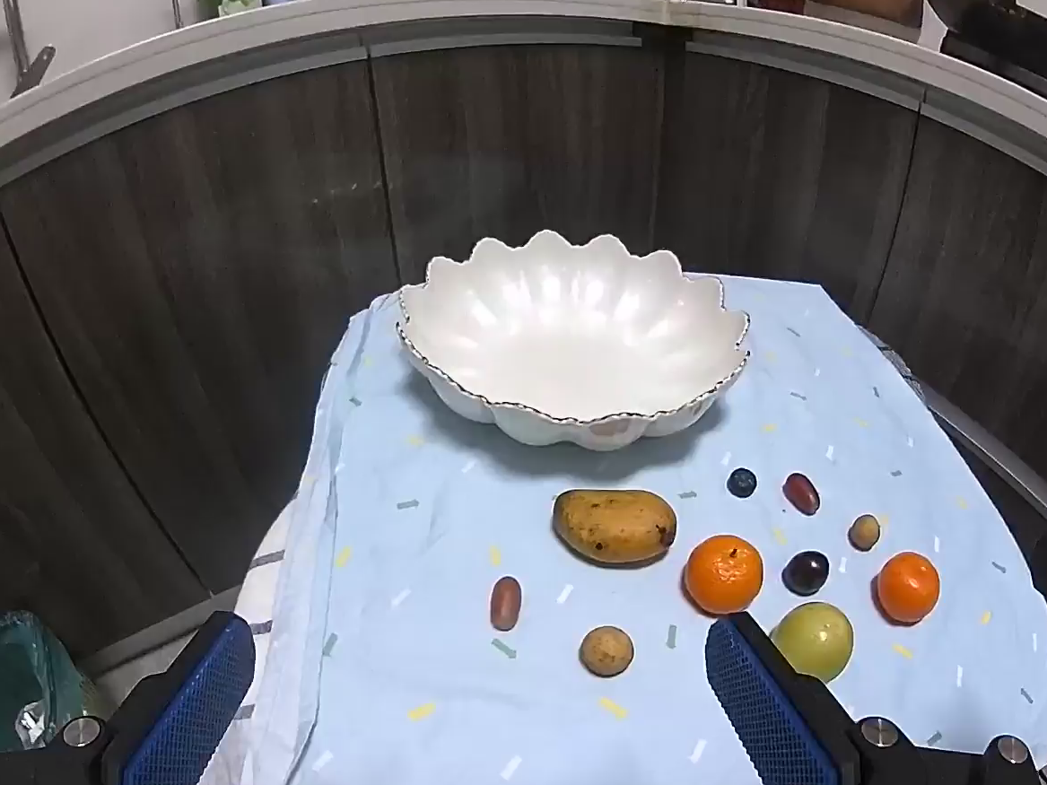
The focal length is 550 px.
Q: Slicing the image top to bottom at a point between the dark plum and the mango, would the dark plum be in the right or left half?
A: right
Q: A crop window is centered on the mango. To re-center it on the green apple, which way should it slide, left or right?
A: right
